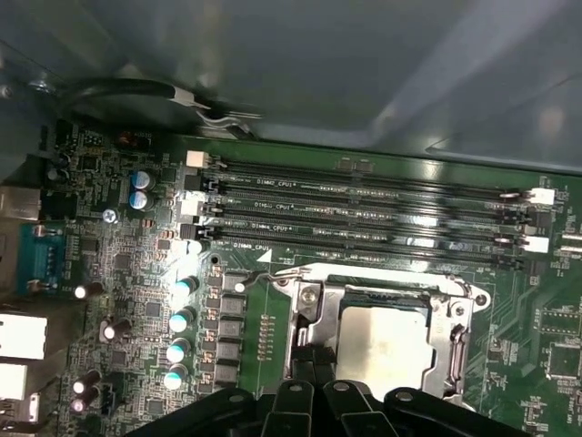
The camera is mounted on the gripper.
(1) Say which is more distant from the camera: point (x=351, y=98) or point (x=34, y=421). Reply in plain English.
Solution: point (x=34, y=421)
(2) please estimate depth for the cpu at (x=382, y=342)
Reply in plain English.
Solution: That's 164 mm.
(3) how far the cpu at (x=382, y=342) from point (x=275, y=276)
Reply in plain English.
Solution: It's about 58 mm.
(4) Tell which is farther away: point (x=467, y=273) or point (x=125, y=22). Reply in plain English.
Solution: The more distant is point (x=467, y=273).
(5) Looking at this photo, what's the depth of point (x=381, y=342)? Reply in plain English.
Solution: That's 164 mm.
(6) From where this photo was taken, how far away is point (x=275, y=276)? Reply in plain English.
Solution: Depth: 171 mm.
